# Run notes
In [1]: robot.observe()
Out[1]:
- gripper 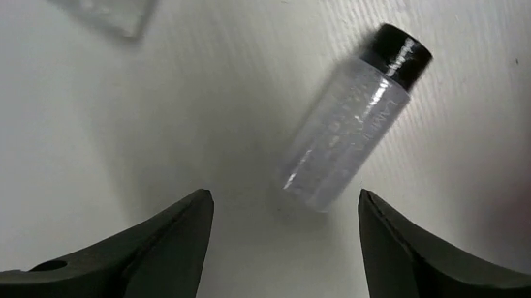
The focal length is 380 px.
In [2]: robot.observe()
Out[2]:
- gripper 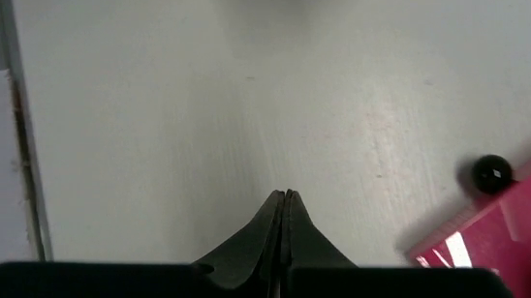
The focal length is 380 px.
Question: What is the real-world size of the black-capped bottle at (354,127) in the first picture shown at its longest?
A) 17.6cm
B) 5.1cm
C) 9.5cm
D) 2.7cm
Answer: C) 9.5cm

